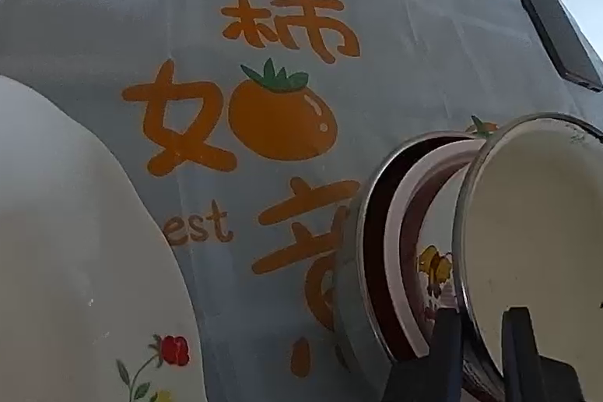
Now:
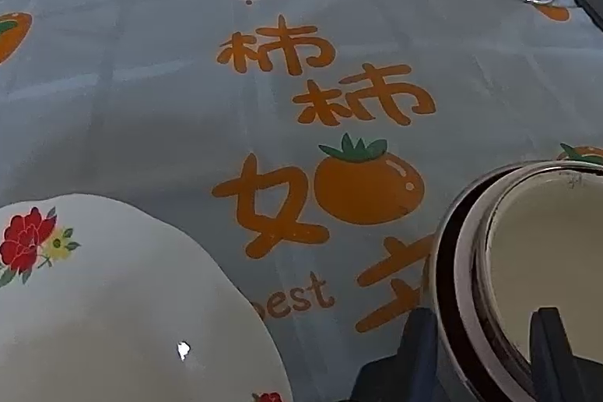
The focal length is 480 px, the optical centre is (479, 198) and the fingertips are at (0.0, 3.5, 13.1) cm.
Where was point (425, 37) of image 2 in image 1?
out of view
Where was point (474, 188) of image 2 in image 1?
[408, 148]
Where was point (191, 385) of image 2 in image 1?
[82, 316]
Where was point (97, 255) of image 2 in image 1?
out of view
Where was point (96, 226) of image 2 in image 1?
[3, 114]
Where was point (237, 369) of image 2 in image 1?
[138, 306]
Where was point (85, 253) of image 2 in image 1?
out of view
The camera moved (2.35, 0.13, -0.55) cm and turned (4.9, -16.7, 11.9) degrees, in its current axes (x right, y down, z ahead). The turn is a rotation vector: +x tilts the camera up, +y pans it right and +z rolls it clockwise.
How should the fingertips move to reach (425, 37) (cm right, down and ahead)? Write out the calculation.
Same point in image 1: out of view, so can't triangulate
Estimated depth ≈ 34.4 cm
Right of the camera ≈ -4.1 cm
Down from the camera ≈ -12.1 cm
Offset = (right, down, depth) - fingertips = (-4.1, -12.1, 34.4) - (0.0, 3.5, 13.1) = (-4.1, -15.6, 21.3) cm
Between the fingers? no
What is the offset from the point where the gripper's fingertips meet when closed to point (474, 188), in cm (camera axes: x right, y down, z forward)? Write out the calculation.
Same point in image 1: (408, 148)
Lens distortion: small
With the camera's turn undone = (408, 148) rotated by (-4.9, 16.7, -11.9) degrees = (543, 190)
Parallax in x = 543 - 474 = 69 px
Pixels from centre = 543 - 479 = 64 px
Depth = (focal length * move right - pixels from centre * move ahead) / parallax = (480 * 2.35 - 64 * (-0.55)) / 69 = (1128 - (-35.2)) / 69 = 1163.2 / 69 = 16.9 cm
Right of the camera = (x - centre x) * depth / focal length = (474 - 479) * 16.9 / 480 = -0.2 cm
Down from the camera = (y - centre y) * depth / focal length = (188 - 198) * 16.9 / 480 = -0.4 cm
Offset = (right, down, depth) - fingertips = (-0.2, -0.4, 16.9) - (0.0, 3.5, 13.1) = (-0.2, -3.9, 3.8) cm
Between the fingers? no
